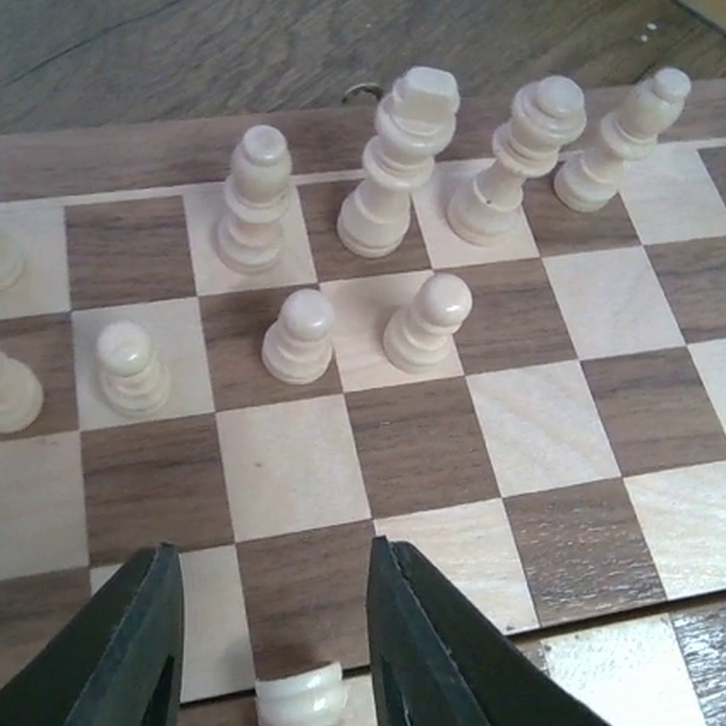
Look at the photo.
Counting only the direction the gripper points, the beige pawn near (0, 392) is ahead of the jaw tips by 1.9 inches.
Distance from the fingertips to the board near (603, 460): 4.0 inches.
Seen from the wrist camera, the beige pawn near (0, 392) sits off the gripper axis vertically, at 0.2 inches up.
